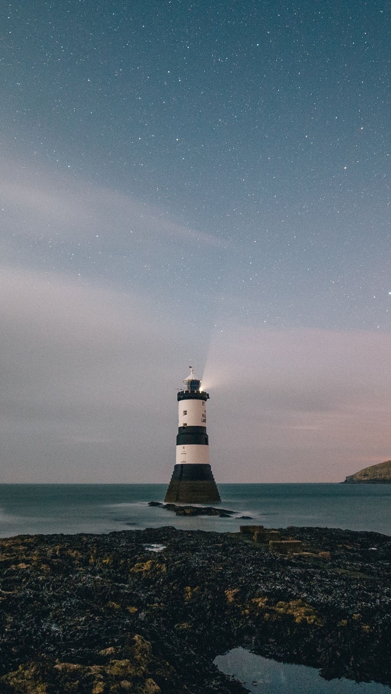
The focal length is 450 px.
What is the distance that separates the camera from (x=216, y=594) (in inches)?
601

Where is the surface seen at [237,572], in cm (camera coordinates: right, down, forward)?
(158, 853, 1700)

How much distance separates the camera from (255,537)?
2491cm

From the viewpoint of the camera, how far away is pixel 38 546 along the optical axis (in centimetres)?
2134

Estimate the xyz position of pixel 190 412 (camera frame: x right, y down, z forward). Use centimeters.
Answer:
(-55, 787, 5391)

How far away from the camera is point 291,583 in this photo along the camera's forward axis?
15.5m

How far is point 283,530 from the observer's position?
30.6m

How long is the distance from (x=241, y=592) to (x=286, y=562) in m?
4.66

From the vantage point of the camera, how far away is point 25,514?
238 ft

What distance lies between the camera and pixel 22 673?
9.84m

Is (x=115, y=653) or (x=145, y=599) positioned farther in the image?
(x=145, y=599)

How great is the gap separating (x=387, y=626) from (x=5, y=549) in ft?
52.9

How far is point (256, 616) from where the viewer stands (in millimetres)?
13883

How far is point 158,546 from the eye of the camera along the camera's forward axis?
2289 cm

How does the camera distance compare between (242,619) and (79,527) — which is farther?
(79,527)

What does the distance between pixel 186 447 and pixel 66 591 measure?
1520 inches

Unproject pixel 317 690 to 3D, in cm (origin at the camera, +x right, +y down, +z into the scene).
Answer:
(308, 865, 1130)

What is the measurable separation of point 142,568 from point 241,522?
3229 centimetres

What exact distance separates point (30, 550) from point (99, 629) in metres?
9.72

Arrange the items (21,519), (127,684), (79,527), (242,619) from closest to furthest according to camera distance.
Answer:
(127,684) < (242,619) < (79,527) < (21,519)

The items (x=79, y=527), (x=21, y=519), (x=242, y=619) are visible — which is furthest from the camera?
(x=21, y=519)

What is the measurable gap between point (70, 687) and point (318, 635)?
7.10 meters

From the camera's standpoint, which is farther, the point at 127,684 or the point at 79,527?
the point at 79,527
